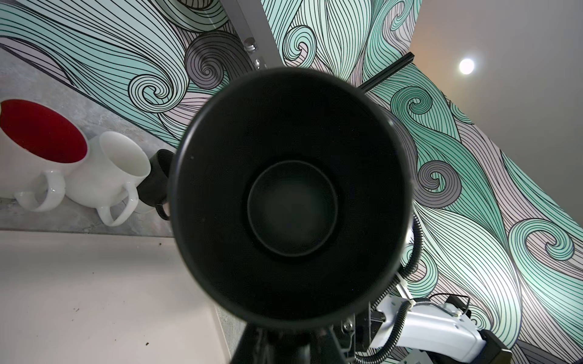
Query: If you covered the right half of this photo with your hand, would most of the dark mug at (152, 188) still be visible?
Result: yes
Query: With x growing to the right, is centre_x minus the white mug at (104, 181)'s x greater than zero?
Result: yes
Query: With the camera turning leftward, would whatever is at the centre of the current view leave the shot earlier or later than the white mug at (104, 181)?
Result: earlier
